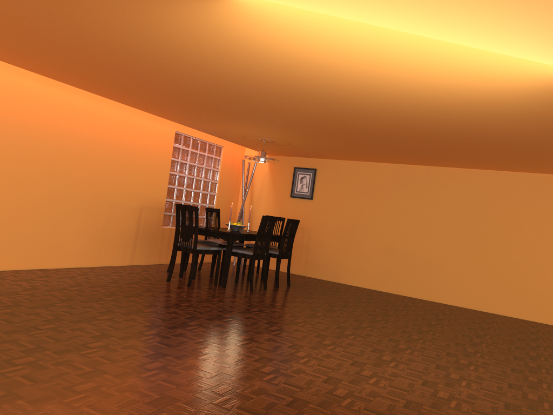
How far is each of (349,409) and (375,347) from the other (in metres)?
1.25

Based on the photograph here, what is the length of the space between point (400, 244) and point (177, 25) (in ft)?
15.2

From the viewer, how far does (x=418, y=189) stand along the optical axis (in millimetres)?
6253

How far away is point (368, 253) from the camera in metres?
6.51

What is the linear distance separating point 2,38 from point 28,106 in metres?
1.38

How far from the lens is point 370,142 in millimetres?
5084

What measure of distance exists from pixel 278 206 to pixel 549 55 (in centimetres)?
522

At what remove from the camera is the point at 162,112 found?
4920 millimetres

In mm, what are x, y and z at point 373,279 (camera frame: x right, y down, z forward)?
(1305, 970, 6446)

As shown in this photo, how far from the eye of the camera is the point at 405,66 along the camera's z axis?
2582 mm

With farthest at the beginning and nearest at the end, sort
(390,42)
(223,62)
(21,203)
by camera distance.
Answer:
(21,203) > (223,62) > (390,42)

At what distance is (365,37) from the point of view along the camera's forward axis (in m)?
2.26

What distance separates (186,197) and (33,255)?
2280 millimetres

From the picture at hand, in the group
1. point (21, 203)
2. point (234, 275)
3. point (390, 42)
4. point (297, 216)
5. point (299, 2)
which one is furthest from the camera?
point (297, 216)

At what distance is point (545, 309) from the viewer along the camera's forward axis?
18.0 feet

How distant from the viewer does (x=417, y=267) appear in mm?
6187

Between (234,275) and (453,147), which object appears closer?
(453,147)

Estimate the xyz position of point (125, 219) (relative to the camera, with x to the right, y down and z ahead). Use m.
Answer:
(-1.74, 0.14, 5.53)

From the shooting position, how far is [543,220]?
5556 mm

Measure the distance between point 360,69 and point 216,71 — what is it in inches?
38.9

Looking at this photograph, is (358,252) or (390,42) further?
(358,252)

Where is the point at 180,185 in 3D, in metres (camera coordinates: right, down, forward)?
(-1.27, -0.29, 6.32)
